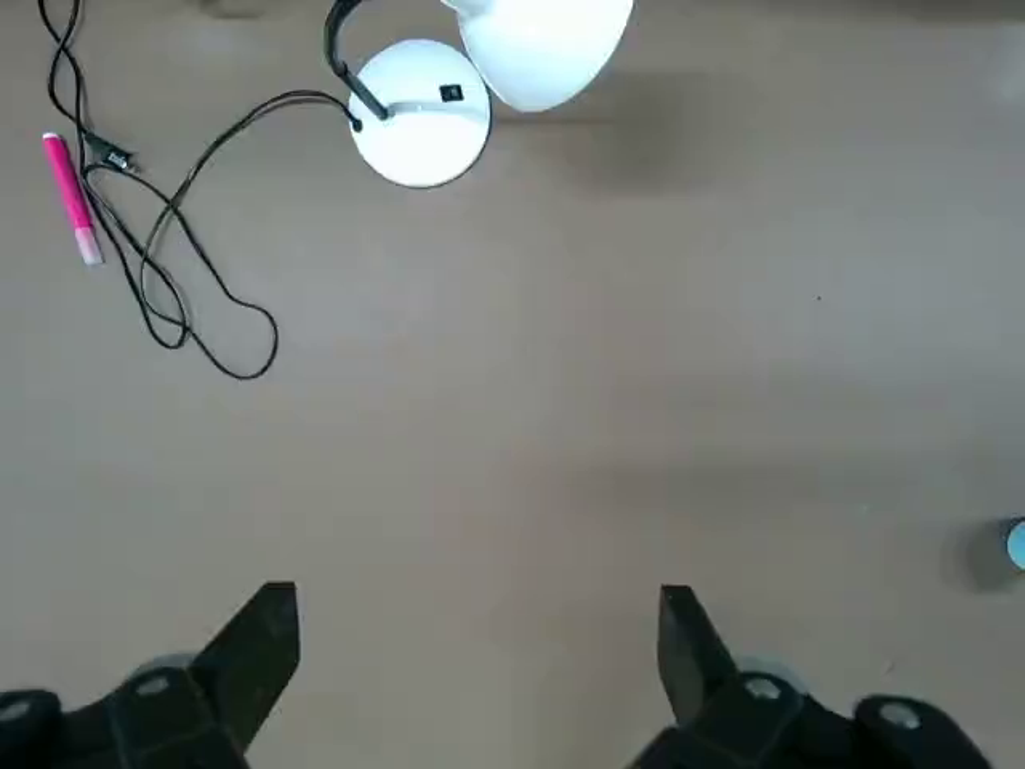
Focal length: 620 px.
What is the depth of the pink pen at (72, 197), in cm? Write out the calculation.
Real span ≈ 13.0 cm
Opposite edges: (51, 134), (94, 264)
Apparent span = √((94 - 51)² + (264 - 134)²) = 137 px
Depth = focal length · real span / apparent span = 620 · 13.0 / 137 = 58.8 cm
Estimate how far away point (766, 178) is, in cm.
61.1
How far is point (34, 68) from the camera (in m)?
0.61
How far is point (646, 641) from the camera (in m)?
0.66
